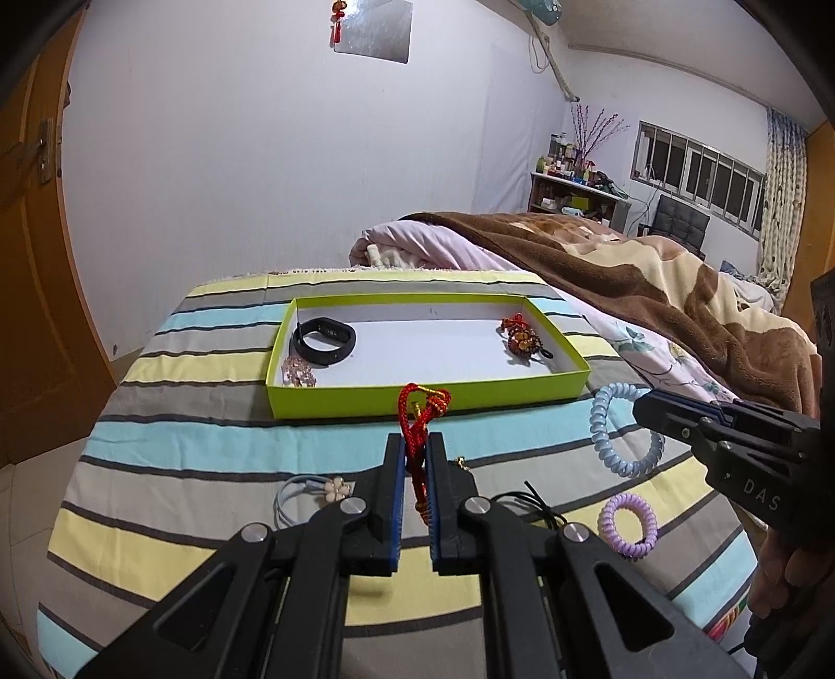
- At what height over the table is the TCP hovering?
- About 8.0 cm
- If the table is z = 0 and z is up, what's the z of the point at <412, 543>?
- About 0.0 cm
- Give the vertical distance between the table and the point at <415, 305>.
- About 1.7 cm
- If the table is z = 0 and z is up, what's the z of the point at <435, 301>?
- About 2.1 cm
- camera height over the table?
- About 18.7 cm
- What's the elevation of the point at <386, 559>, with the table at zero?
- About 11.5 cm
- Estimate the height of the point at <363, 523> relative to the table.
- About 11.2 cm
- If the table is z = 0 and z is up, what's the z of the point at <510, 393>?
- About 1.7 cm
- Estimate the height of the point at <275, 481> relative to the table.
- About 0.0 cm
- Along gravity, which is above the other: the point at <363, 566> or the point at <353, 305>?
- The point at <363, 566>
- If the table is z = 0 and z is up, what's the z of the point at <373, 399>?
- About 2.1 cm
